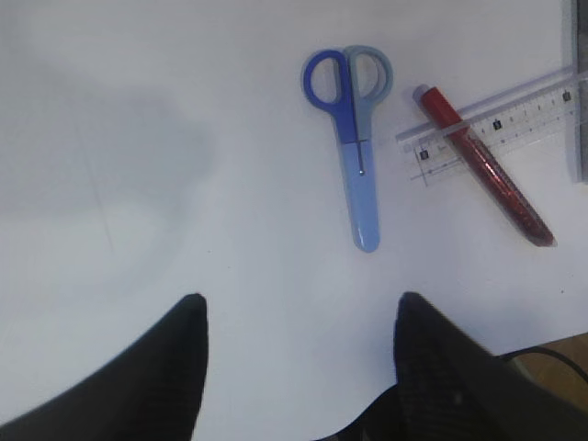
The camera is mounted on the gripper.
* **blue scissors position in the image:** (354, 148)
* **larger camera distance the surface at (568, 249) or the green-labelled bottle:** Not visible
